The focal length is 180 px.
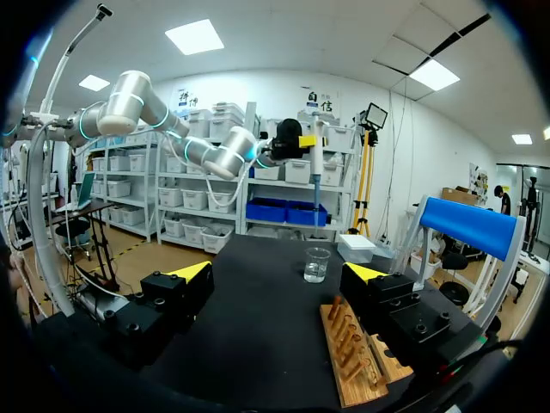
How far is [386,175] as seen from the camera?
231.7 cm

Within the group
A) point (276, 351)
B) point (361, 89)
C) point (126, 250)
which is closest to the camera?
point (276, 351)

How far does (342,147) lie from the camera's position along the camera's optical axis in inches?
70.57

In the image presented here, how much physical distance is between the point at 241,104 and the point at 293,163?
4.258 ft

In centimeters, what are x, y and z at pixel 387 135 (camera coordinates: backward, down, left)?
(-223.7, -97.9, -162.1)

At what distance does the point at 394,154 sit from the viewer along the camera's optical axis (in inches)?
88.64

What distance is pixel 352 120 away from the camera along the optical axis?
7.336ft

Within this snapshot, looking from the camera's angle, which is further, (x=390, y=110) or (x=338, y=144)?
(x=390, y=110)

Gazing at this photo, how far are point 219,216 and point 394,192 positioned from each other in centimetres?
247.3

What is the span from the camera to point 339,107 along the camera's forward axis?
7.268 ft

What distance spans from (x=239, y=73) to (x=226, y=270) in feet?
9.060

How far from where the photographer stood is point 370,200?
2.369 m

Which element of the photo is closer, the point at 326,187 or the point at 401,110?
the point at 326,187

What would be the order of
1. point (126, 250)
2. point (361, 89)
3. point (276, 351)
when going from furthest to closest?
1. point (361, 89)
2. point (126, 250)
3. point (276, 351)

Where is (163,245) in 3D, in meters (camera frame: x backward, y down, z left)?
(-2.016, 0.594, 1.534)

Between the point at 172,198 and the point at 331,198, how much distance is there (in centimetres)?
204.1

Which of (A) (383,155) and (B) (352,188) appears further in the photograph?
(A) (383,155)

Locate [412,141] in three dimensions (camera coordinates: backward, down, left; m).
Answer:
(-2.226, -0.958, -2.149)

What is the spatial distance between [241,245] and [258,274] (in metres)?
0.208

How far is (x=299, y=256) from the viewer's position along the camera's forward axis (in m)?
0.613

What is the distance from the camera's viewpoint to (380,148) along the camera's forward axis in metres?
2.269

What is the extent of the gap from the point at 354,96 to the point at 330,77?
1.486 ft

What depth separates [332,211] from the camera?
2386 mm
